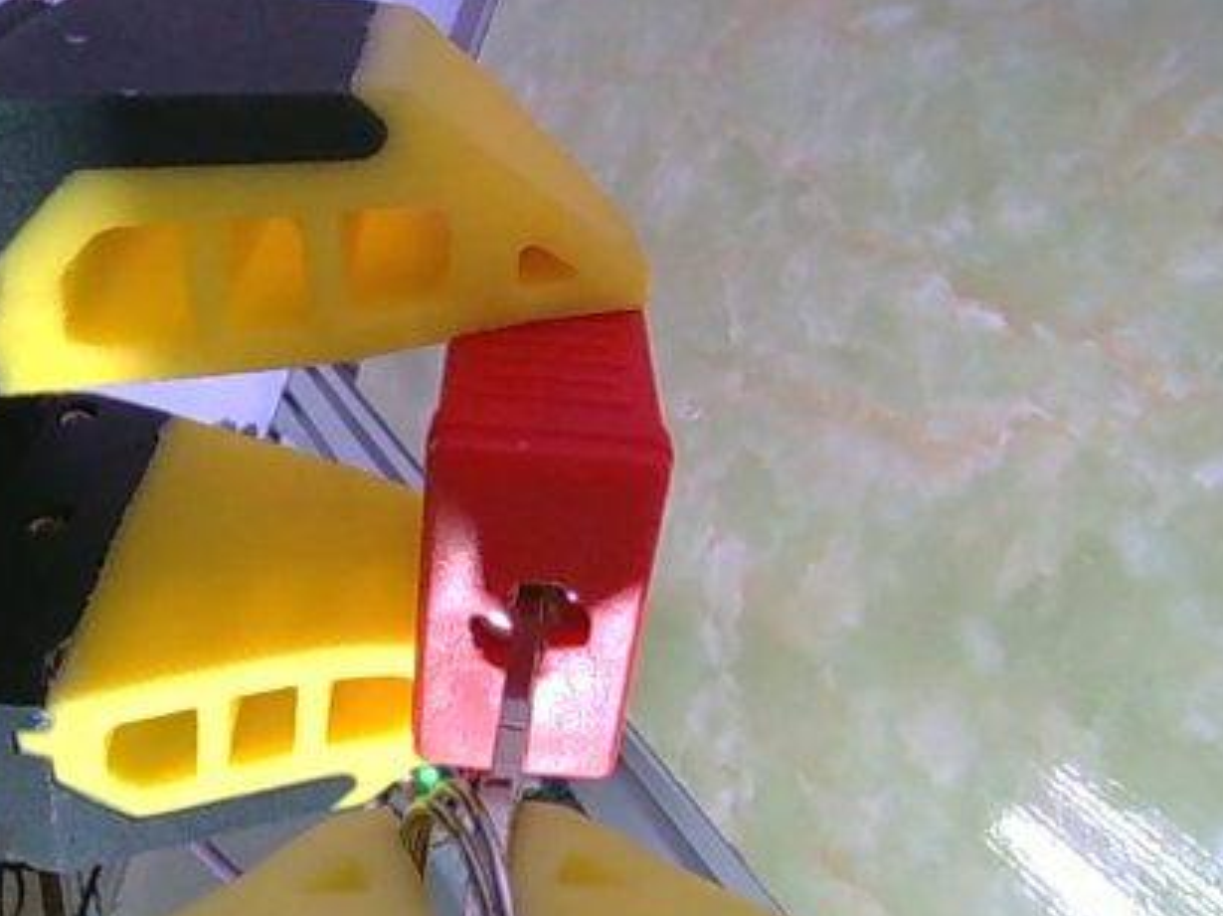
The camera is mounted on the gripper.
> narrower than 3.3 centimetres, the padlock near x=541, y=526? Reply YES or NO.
YES
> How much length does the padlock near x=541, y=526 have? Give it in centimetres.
4.3
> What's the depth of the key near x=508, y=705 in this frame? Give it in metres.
0.099
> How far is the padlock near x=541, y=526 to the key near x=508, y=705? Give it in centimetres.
1.6
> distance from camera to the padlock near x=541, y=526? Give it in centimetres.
9.7
